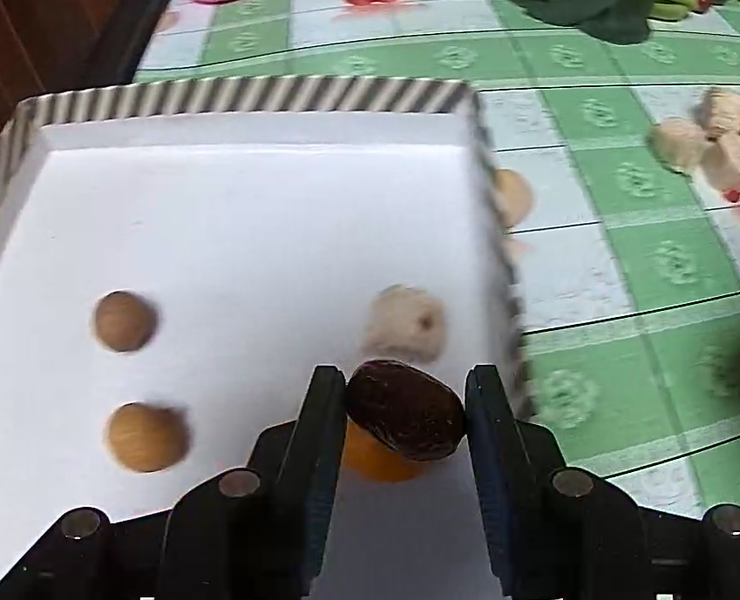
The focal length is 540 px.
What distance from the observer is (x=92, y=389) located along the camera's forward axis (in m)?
0.182

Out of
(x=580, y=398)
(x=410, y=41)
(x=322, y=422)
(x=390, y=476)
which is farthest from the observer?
(x=410, y=41)

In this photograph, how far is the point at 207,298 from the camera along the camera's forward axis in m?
0.203

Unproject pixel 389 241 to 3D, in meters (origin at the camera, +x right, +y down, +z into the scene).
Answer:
(0.008, -0.023, 0.215)

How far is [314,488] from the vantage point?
0.279 ft

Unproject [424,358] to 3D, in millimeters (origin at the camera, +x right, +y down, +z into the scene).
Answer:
(19, 20, 186)

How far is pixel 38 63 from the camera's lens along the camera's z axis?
1094 mm

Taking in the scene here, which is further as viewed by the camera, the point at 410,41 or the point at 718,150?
the point at 410,41

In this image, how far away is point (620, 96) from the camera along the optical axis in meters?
0.260

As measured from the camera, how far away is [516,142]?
0.809ft

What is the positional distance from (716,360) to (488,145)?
127mm

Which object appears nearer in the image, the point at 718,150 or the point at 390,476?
the point at 390,476

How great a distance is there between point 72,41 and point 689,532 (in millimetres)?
1467

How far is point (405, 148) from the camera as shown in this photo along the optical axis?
24.0 cm

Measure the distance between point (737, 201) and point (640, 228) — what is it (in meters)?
0.065

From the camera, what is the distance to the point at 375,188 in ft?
0.752

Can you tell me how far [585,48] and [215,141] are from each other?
22.5 centimetres

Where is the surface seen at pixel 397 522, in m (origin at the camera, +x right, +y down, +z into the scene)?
(0.008, 0.071, 0.159)

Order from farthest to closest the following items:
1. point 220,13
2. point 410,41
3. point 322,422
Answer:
point 220,13
point 410,41
point 322,422

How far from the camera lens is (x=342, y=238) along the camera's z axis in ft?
0.710

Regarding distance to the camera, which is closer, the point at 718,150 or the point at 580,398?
the point at 580,398

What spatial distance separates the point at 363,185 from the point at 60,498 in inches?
7.02

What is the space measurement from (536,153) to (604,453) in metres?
0.144
